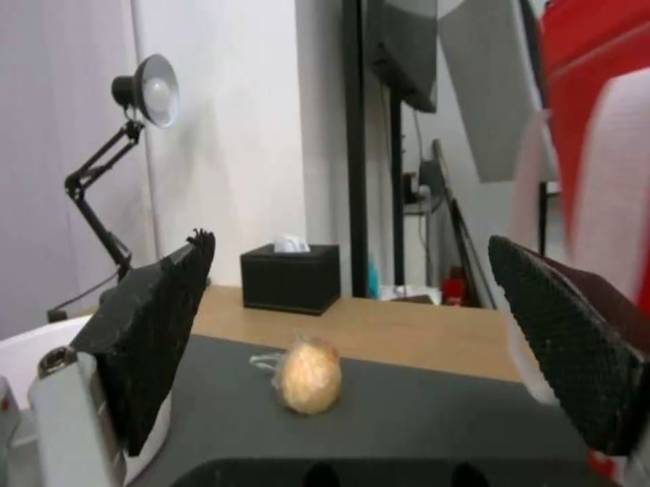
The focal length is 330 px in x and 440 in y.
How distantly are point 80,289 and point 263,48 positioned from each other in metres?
0.972

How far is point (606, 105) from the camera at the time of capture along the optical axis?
0.131 m

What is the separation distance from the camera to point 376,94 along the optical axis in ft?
3.798

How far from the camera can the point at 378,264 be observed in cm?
121.8

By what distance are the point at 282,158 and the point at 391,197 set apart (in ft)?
2.223

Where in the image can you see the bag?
[596,101]

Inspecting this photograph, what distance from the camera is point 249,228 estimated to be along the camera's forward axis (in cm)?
90.2

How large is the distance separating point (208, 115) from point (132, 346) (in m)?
0.927

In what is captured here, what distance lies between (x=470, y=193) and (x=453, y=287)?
632 mm

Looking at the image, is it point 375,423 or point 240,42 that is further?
point 240,42

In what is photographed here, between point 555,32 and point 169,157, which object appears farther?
point 169,157

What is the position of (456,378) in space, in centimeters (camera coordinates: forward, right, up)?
(44.2, 17.6, -13.9)

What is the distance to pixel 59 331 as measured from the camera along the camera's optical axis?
431 mm

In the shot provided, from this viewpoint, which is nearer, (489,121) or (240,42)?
(240,42)

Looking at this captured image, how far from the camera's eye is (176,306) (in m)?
0.094

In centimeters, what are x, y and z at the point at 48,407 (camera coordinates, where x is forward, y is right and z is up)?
(6.0, -5.1, -2.3)

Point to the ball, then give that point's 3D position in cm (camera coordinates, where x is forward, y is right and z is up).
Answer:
[308, 375], at (40.1, -2.2, -12.3)

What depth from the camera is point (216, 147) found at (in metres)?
0.914

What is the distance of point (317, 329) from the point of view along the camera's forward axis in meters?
0.627
